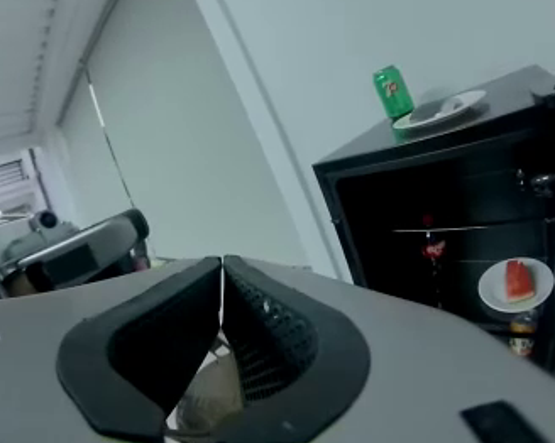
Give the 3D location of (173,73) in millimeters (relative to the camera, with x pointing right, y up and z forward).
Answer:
(-567, 808, 1165)

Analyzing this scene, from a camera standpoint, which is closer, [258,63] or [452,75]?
[452,75]

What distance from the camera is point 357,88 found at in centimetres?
64.7

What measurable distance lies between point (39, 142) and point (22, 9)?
2746 millimetres

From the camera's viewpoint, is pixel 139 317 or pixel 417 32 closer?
pixel 139 317

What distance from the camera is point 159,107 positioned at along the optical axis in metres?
1.35

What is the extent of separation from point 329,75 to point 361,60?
10.4 centimetres

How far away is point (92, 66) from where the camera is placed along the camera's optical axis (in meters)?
1.64

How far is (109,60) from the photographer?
1.45 metres

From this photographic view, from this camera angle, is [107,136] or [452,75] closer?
[452,75]

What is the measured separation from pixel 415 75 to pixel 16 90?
384.6cm

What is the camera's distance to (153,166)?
5.394 feet

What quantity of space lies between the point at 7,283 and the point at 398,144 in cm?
44.0

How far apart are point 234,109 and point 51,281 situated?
108.9 cm

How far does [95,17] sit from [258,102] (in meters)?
1.87

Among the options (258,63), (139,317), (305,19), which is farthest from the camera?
(258,63)

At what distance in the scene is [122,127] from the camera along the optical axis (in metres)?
1.70

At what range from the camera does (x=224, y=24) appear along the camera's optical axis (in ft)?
2.29

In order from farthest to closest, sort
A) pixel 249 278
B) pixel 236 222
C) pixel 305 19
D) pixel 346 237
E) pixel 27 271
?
pixel 236 222 > pixel 305 19 > pixel 346 237 > pixel 27 271 > pixel 249 278

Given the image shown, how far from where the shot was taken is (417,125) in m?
0.34

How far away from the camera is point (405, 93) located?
0.49m

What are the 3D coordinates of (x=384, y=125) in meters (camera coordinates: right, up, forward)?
(0.227, 0.182, 0.495)

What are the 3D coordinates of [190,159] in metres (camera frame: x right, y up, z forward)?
(-0.502, 0.345, 1.393)
